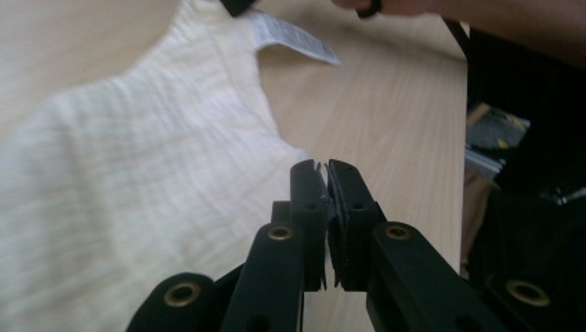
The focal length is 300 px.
Which object lies further away from the lens, the point at 180,76 or the point at 429,82?
Answer:
the point at 429,82
Give the depth of the point at 290,15 relative to the camera. Measure in centimeters.
Answer:
about 30.7 centimetres
The point at 389,305 or the point at 318,119: which one is farther away from the camera?
Answer:
the point at 318,119
closer to camera: the point at 220,47 or the point at 205,188?
Answer:
the point at 205,188
Distance from the point at 180,76 to the point at 220,47 in centimeters?
Answer:
about 4.6 centimetres
